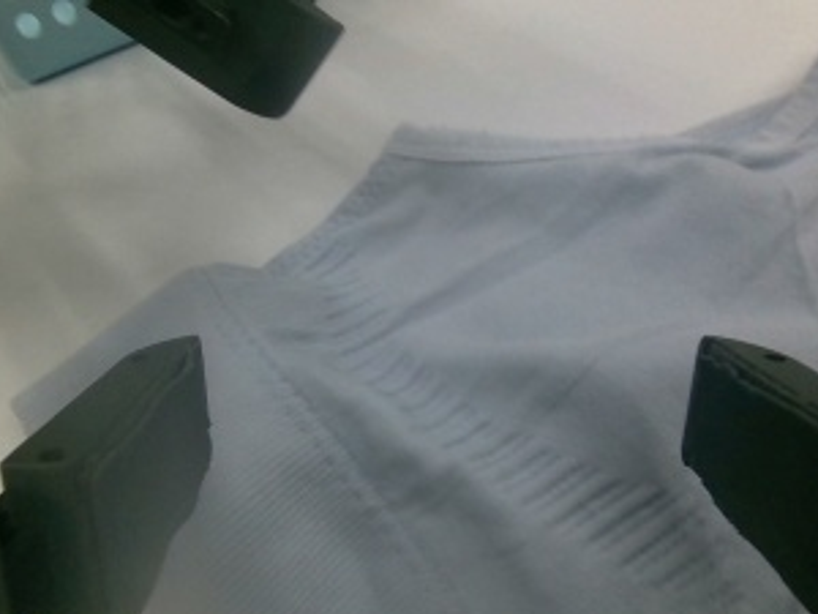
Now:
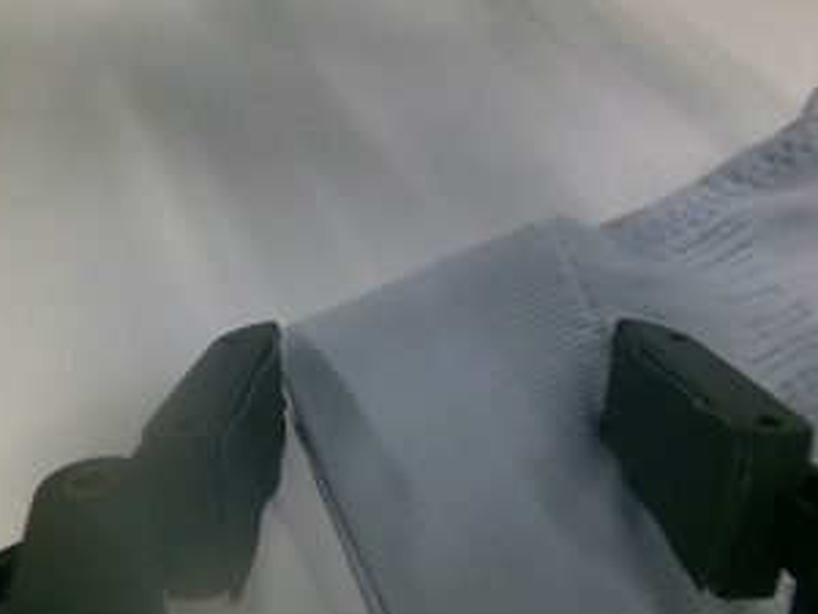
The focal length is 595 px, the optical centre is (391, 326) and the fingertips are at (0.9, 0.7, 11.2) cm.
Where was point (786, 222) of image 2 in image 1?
[374, 234]
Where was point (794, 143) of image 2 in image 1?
[371, 182]
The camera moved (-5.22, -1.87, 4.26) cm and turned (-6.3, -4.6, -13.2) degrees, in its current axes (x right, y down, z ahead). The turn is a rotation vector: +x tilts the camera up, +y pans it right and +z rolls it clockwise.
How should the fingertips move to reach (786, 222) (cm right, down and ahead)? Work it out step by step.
In image 1: (374, 234)
Lens distortion: small
Corrected for the turn = (374, 234) rotated by (6.3, 4.6, 13.2) degrees = (451, 170)
Parallax in x = 451 − 786 = -335 px
Pixels from centre = 451 − 391 = 60 px
Depth = (focal length × move right − pixels from centre × move ahead) / parallax = (595 × (-5.22) − 60 × 4.26) / (-335) = (-3105.9 − 255.6) / (-335) = -3361.5 / (-335) = 10.0 cm
Right of the camera = (x − centre x) × depth / focal length = (786 − 391) × 10.0 / 595 = 6.6 cm
Down from the camera = (y − centre y) × depth / focal length = (222 − 326) × 10.0 / 595 = -1.7 cm
Offset = (right, down, depth) − fingertips = (6.6, -1.7, 10.0) − (0.9, 0.7, 11.2) = (5.7, -2.4, -1.2) cm
Between the fingers? no
